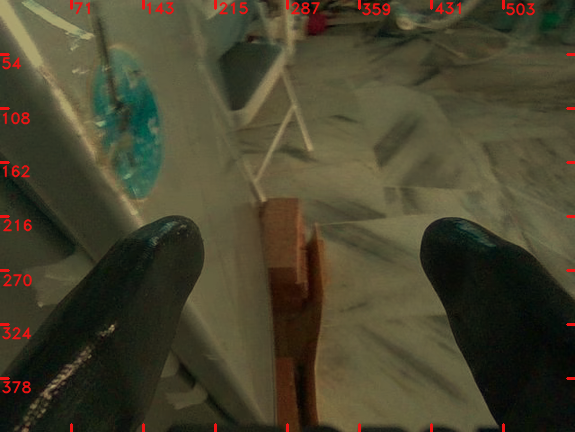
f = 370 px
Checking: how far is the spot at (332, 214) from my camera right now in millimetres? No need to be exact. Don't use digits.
one thousand one hundred eight millimetres
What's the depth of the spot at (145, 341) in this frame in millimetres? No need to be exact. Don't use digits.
seventy-one millimetres
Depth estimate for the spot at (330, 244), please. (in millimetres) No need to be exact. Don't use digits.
one thousand thirty-one millimetres
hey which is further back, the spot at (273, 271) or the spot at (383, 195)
the spot at (383, 195)
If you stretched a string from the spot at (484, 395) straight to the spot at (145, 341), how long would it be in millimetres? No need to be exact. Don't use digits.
seventy-one millimetres
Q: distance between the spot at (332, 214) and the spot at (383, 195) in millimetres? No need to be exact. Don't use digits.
one hundred seventy-three millimetres
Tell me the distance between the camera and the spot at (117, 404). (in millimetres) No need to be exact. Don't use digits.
sixty-three millimetres
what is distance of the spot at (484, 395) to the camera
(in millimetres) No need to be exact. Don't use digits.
seventy-eight millimetres
